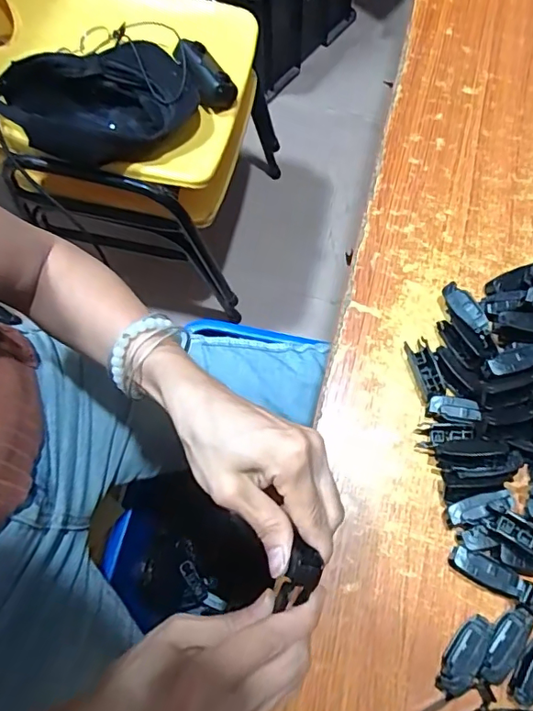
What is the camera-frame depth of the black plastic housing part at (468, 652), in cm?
32.8
